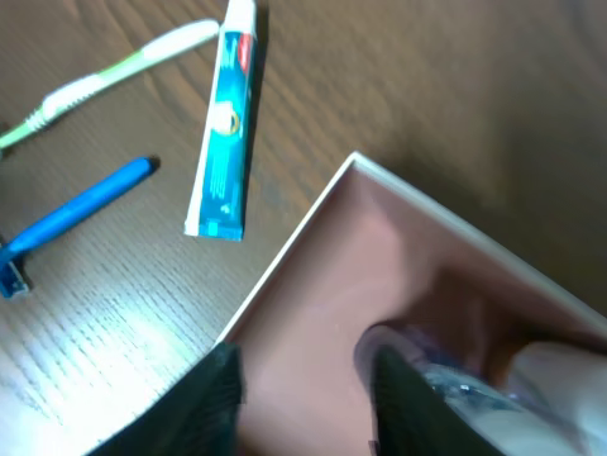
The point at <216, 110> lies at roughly two hundred thirty-eight millimetres from the camera.
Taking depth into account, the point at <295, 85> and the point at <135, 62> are one hundred millimetres apart.
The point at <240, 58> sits two hundred thirty-nine millimetres from the camera.
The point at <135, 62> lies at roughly two hundred fifty-three millimetres from the camera.
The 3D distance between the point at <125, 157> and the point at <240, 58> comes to ninety-three millimetres.
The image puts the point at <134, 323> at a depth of two hundred forty-five millimetres.
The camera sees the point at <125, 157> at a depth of two hundred fifty-three millimetres.
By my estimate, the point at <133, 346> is two hundred forty-four millimetres from the camera.
